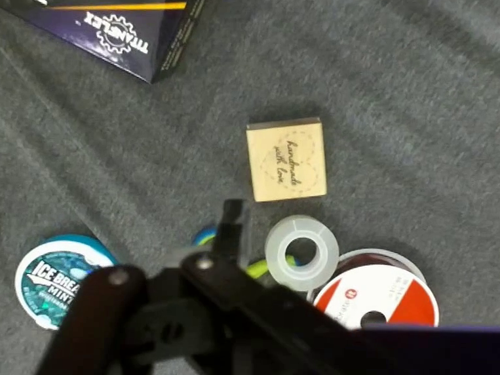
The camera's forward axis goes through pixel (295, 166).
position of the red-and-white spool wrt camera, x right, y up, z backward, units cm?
(9.1, -10.1, -35.7)
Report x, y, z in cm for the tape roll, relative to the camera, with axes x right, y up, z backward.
(-1.2, -5.9, -34.0)
